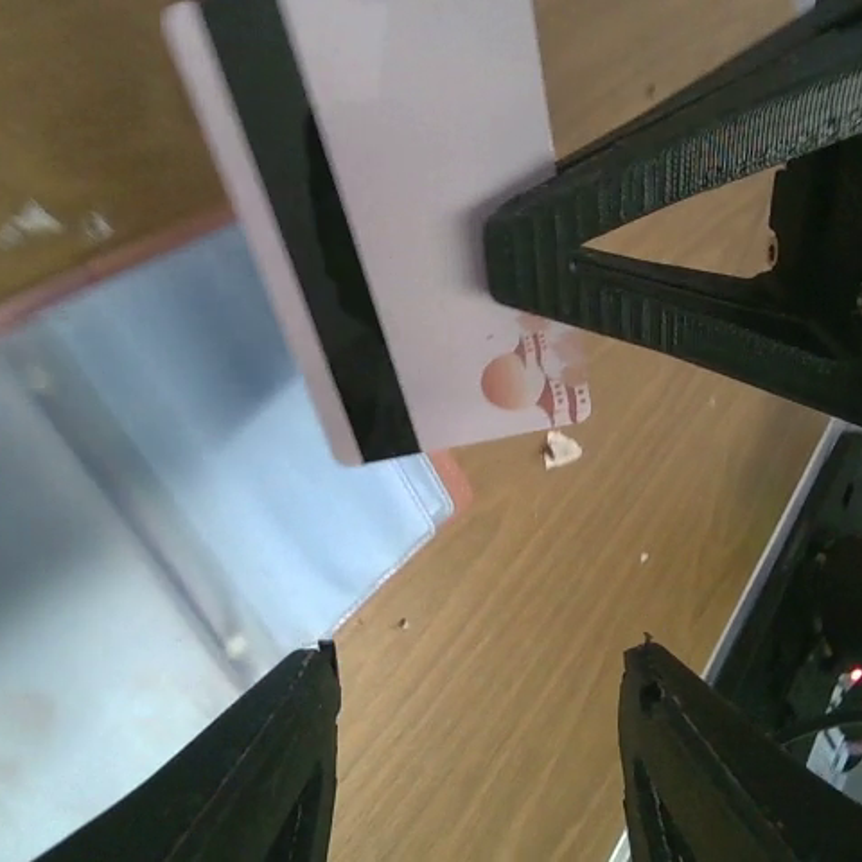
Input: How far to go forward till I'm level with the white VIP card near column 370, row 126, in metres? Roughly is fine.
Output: 0.05 m.
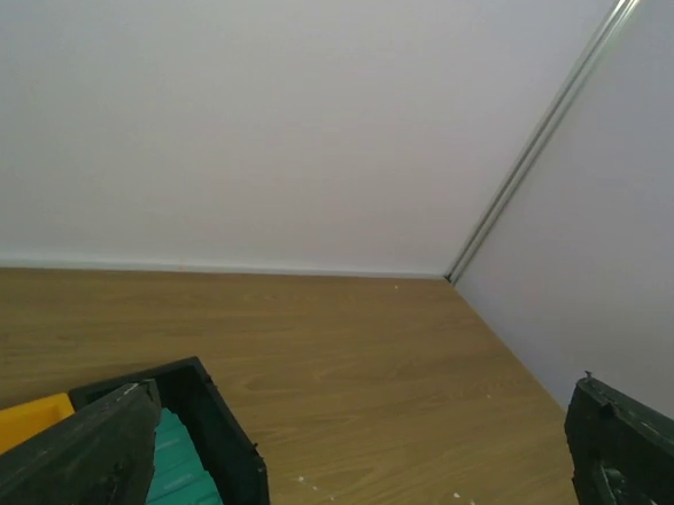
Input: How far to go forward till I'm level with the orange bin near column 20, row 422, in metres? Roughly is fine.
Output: 0.19 m.
